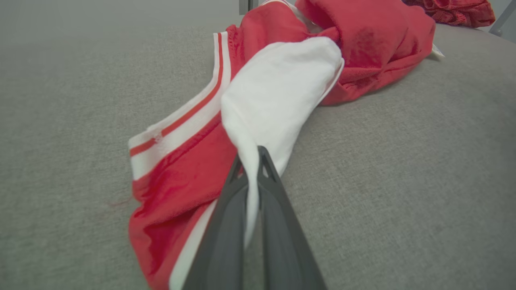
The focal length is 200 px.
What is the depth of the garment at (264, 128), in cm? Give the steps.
Real size ≈ 4.7 cm
Endpoints: (221, 105), (293, 144)
Size in pixels = √((293 - 221)² + (144 - 105)²) = 82 px
Distance from the camera = focal length · real size / size in pixels = 200 · 4.7 / 82 = 11.5 cm
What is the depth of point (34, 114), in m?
0.153
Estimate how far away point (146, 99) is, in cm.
16.5
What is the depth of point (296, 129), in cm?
11.4
